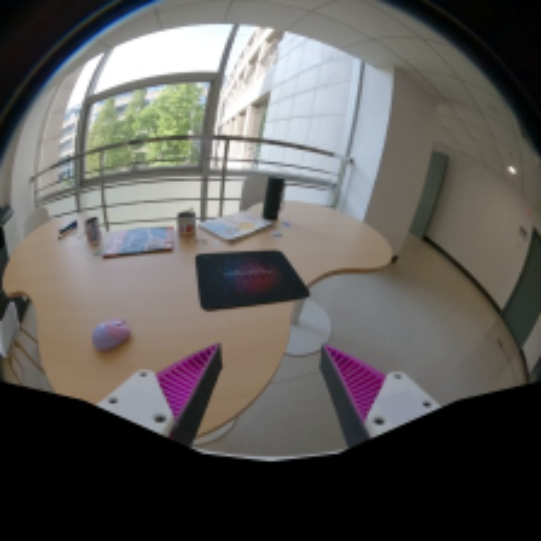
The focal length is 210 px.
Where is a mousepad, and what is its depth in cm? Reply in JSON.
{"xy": [252, 278], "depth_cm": 60.2}
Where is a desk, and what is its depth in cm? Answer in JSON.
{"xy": [146, 286], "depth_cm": 50.3}
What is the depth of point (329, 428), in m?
0.855
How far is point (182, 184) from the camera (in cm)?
182.7
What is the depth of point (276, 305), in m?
0.533
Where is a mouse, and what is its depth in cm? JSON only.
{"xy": [112, 334], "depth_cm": 32.4}
